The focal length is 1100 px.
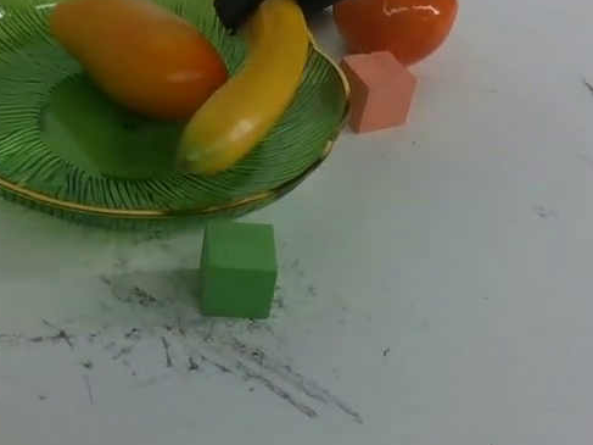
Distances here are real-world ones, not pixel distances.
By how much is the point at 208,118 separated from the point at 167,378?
0.460 feet

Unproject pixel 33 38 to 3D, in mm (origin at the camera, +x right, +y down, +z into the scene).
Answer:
(-162, -113, 675)

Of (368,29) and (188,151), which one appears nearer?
(188,151)

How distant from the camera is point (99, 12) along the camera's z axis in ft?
2.077

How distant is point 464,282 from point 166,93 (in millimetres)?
195

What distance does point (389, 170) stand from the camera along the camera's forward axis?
668 millimetres

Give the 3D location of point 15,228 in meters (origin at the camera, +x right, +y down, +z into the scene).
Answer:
(-0.150, 0.003, 0.582)

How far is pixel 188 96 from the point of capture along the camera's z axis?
613 mm

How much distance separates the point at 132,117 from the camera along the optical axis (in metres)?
0.642

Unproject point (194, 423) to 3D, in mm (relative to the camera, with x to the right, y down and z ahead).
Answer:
(-48, 93, 507)

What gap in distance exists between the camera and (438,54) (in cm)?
76.6

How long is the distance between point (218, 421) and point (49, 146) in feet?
0.656

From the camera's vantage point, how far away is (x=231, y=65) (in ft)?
2.177

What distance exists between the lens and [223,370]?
1.757 feet

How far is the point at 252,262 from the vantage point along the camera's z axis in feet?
1.759

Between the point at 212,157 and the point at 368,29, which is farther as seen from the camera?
the point at 368,29

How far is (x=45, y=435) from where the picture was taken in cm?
48.3

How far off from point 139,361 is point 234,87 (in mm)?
158

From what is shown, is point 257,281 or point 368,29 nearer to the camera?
point 257,281

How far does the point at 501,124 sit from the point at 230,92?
0.210 metres

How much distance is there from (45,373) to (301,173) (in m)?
0.168
